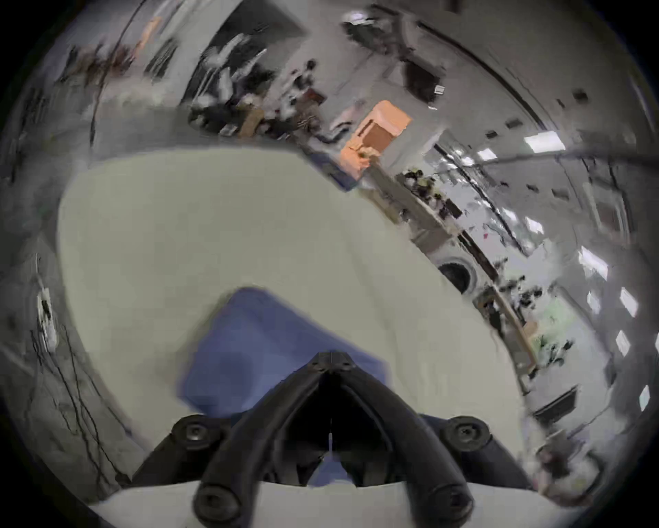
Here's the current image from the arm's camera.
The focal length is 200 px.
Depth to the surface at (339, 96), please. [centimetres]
421 cm
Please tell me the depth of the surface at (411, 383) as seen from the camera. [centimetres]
30 cm
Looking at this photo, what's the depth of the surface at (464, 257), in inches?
51 in
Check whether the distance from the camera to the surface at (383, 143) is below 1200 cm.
yes
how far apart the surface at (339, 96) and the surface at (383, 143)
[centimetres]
196 cm
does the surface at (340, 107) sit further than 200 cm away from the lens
yes
